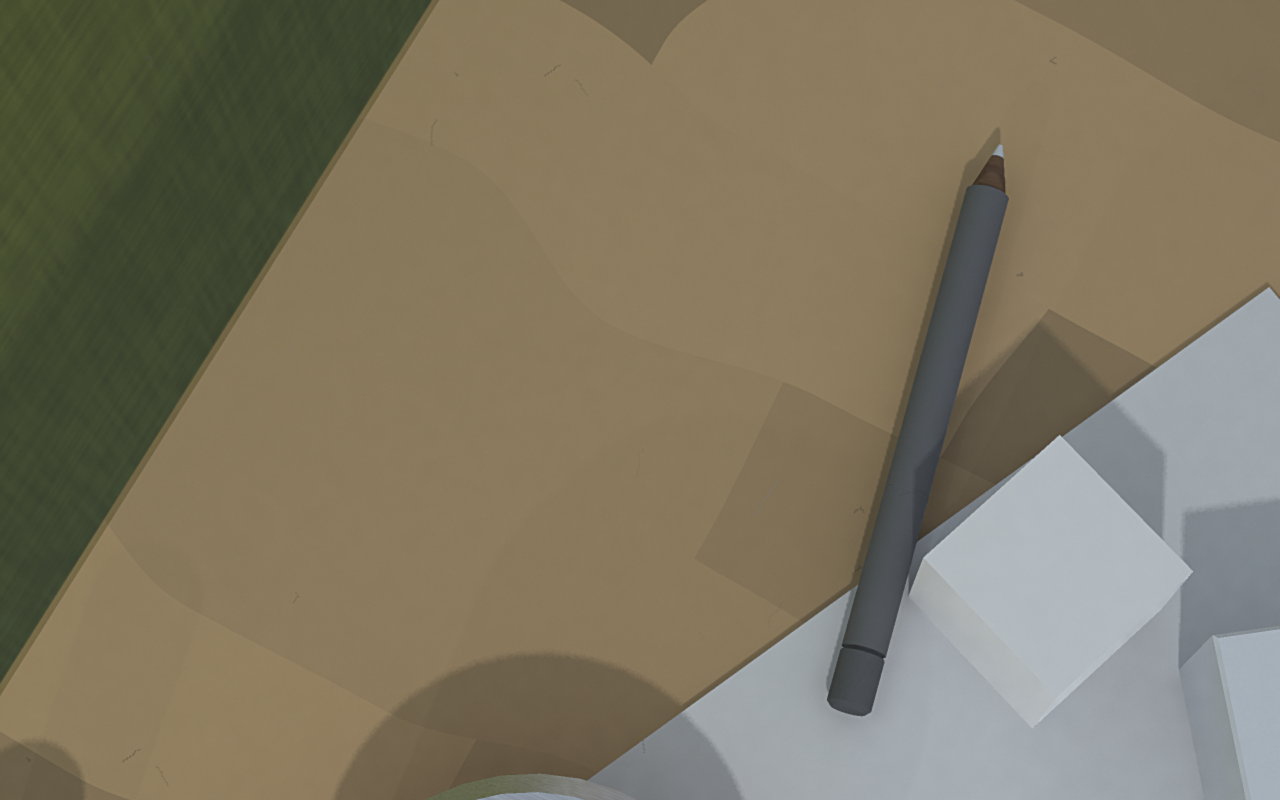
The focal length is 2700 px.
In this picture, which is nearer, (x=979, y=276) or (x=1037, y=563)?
(x=1037, y=563)

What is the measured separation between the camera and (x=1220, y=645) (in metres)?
0.503

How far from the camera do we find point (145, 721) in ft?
1.775

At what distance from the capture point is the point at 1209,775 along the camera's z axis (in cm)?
52.3

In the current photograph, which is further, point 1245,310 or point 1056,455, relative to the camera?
point 1245,310

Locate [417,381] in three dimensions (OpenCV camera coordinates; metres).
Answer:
(-0.046, -0.004, 0.560)

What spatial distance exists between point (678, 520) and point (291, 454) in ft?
0.266

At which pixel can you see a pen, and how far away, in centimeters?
(920, 443), 54.3 centimeters

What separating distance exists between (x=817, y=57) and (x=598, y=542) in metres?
0.116

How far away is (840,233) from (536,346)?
6.8 centimetres

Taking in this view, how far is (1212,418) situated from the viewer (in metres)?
0.553

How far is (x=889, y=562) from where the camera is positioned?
1.760ft

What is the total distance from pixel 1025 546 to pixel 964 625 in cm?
2.2

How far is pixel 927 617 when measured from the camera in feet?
1.780

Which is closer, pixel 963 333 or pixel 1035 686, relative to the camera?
pixel 1035 686

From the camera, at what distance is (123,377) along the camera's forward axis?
1.029 meters

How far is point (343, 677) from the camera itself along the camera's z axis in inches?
21.38

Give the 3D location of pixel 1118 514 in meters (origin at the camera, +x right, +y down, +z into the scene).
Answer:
(0.091, 0.022, 0.511)
